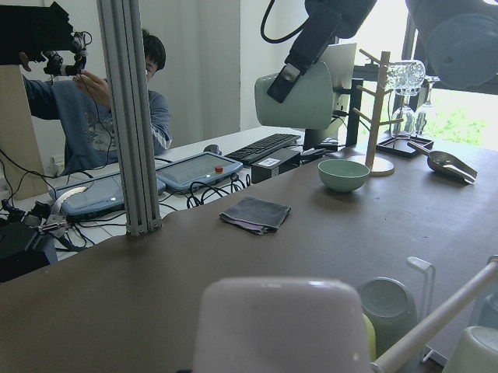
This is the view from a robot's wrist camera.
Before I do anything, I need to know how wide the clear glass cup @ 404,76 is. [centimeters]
9.5 cm

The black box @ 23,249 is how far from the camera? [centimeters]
65.4 cm

